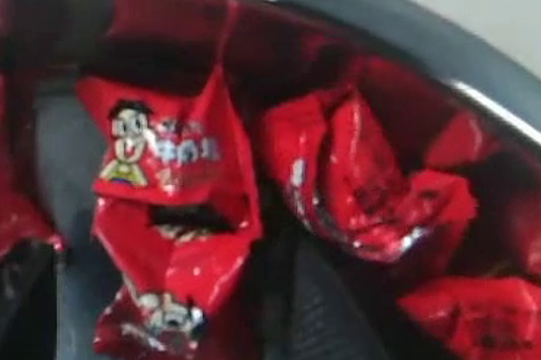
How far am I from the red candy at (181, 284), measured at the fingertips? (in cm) roughly 0.5 centimeters
